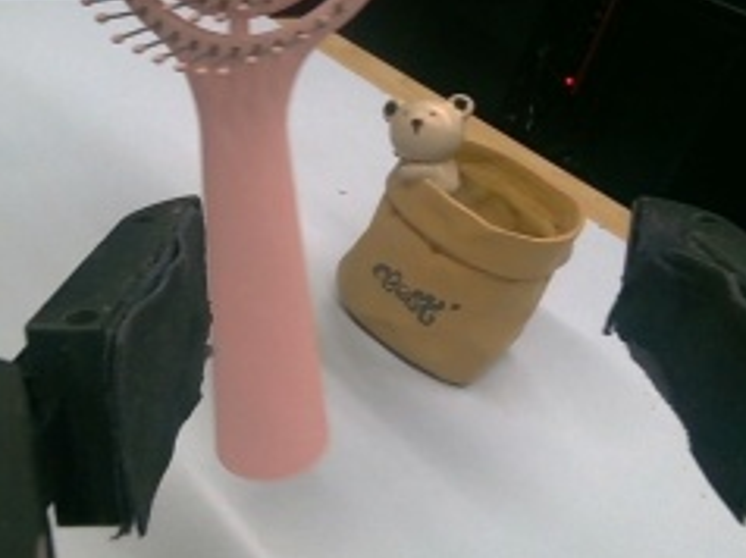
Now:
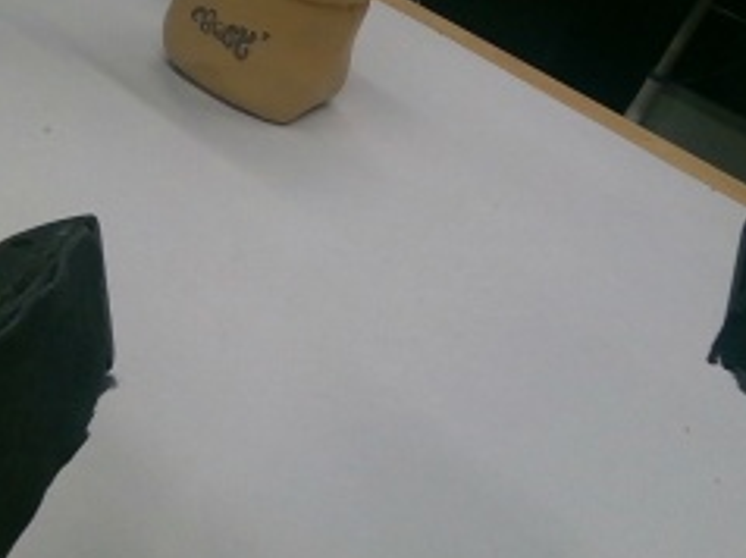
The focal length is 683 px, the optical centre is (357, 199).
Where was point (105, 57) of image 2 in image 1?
hidden
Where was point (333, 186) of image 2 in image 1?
[523, 479]
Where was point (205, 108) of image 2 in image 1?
[380, 366]
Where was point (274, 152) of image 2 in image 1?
[456, 430]
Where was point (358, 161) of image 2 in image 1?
[544, 435]
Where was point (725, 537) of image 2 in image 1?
out of view
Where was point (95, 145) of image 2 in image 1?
hidden
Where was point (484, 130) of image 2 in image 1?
hidden
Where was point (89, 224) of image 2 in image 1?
on the gripper
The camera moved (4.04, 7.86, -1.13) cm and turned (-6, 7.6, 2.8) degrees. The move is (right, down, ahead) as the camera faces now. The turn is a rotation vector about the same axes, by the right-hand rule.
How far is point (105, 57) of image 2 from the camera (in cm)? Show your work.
Same point in image 1: hidden, so can't triangulate
Depth: about 30.1 cm
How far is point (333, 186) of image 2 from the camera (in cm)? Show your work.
Same point in image 1: (523, 479)
Lens distortion: small
With the camera's turn undone = (523, 479) rotated by (6, -7.6, -2.8) degrees = (436, 387)
Disparity in y = 387 - 186 = 201 px
Pixels from centre = 387 - 199 = 188 px
Depth = (focal length * move down - pixels from centre * move ahead) / disparity = (683 * 7.86 - 188 * (-1.13)) / 201 = (5368.38 - (-212.44)) / 201 = 5580.82 / 201 = 27.8 cm
